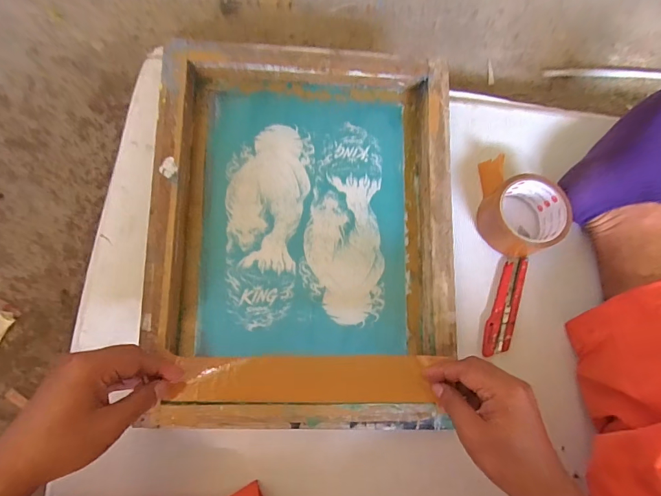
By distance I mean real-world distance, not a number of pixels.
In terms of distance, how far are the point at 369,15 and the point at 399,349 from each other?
51.7cm

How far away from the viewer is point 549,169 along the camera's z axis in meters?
0.531

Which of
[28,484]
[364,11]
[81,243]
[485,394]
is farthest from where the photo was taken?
[364,11]

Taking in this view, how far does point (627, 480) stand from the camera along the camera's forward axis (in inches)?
14.58

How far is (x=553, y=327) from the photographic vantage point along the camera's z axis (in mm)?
505

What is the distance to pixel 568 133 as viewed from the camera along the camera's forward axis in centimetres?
53.7

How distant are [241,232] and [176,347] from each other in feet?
0.513

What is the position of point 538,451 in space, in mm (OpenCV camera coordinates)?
(174, 171, 326)

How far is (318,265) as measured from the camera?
1.579 ft

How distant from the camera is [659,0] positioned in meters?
0.661

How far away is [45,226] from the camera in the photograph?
511 mm

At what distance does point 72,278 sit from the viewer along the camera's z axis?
506mm

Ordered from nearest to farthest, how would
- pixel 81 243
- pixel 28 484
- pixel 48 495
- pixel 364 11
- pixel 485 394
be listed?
1. pixel 28 484
2. pixel 485 394
3. pixel 48 495
4. pixel 81 243
5. pixel 364 11

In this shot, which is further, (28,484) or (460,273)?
(460,273)

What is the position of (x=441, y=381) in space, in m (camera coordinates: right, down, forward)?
(0.112, 0.134, 0.388)

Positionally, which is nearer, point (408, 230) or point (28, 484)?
point (28, 484)

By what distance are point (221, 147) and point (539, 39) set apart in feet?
1.793

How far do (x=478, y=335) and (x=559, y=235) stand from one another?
0.505 ft

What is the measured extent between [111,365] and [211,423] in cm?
13.9

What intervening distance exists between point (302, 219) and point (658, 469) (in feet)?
1.396

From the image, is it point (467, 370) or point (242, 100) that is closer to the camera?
point (467, 370)

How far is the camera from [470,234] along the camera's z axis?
507 mm

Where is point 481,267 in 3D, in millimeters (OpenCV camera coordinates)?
(196, 25, 506)
